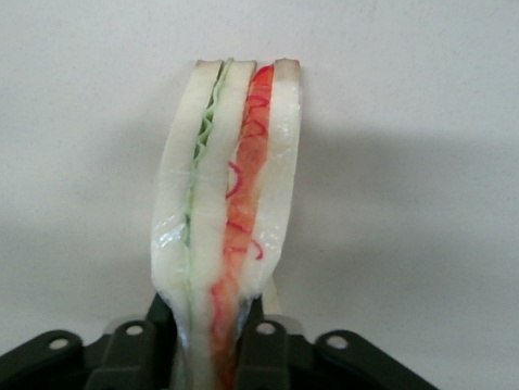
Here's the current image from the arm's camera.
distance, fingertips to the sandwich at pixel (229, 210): 4.6 cm.
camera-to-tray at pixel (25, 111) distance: 19.8 cm.
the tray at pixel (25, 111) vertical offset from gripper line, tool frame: Up: 6.9 cm.
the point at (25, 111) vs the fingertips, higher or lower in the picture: Higher.
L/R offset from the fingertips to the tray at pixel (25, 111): Left: 9.2 cm.
